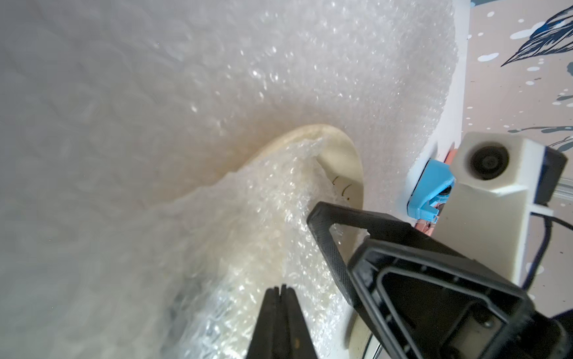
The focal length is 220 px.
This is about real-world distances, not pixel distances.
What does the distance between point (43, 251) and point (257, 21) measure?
0.309ft

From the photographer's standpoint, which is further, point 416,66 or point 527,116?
point 527,116

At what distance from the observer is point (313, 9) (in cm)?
9.6

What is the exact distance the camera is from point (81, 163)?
58mm

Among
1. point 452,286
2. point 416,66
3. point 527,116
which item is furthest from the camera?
point 527,116

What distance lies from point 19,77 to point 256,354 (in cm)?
8.5

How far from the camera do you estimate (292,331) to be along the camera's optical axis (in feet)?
0.23

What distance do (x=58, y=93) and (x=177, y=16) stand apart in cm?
3.6

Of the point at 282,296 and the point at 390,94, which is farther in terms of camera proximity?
the point at 390,94

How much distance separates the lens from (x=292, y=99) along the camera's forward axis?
104mm

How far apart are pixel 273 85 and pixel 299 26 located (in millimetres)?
26

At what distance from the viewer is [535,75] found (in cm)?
42.1

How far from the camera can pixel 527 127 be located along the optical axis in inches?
21.53

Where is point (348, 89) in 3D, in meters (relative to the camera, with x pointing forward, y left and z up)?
(0.135, -0.037, 0.051)

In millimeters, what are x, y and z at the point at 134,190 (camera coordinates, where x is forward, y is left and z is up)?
(70, 49, -3)

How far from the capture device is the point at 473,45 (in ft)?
1.34

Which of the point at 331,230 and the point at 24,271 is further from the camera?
the point at 331,230

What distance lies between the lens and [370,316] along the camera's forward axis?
0.348ft

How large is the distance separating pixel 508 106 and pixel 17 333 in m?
0.76

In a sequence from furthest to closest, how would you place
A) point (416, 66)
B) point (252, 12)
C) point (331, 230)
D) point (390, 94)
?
1. point (416, 66)
2. point (390, 94)
3. point (331, 230)
4. point (252, 12)

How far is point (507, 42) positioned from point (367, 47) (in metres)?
0.44

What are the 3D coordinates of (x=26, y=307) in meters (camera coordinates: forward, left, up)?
(0.060, 0.073, -0.033)

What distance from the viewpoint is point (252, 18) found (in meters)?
0.08
